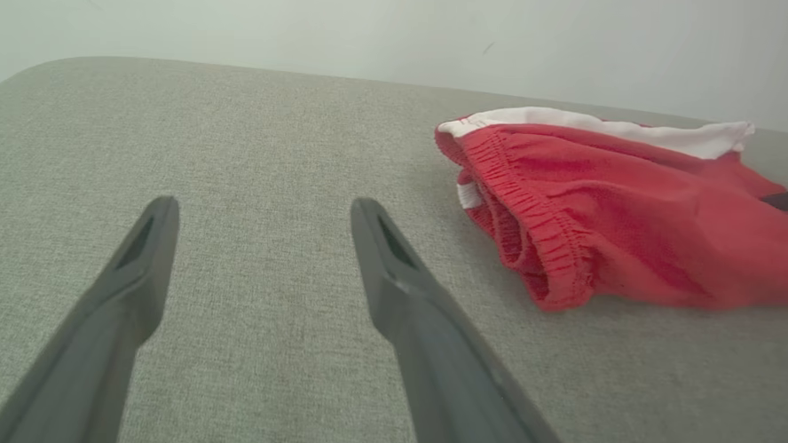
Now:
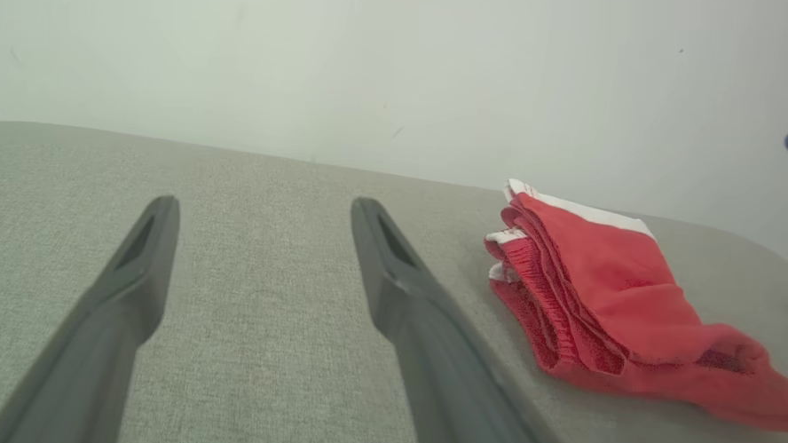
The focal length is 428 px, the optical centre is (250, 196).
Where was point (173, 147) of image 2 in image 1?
[254, 71]
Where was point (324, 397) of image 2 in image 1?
hidden
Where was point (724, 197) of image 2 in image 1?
out of view
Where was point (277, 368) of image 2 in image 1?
hidden
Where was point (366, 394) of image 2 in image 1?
[495, 309]
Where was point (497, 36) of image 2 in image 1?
out of view
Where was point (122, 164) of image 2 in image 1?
[205, 89]
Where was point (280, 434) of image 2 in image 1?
hidden
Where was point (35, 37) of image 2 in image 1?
out of view
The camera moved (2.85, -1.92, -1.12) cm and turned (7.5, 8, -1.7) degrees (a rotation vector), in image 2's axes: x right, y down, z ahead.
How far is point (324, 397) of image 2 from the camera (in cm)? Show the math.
Same point in image 1: hidden, so can't triangulate
Estimated depth ≈ 22.6 cm
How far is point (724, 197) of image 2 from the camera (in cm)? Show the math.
Same point in image 1: out of view, so can't triangulate
Estimated depth ≈ 71.2 cm
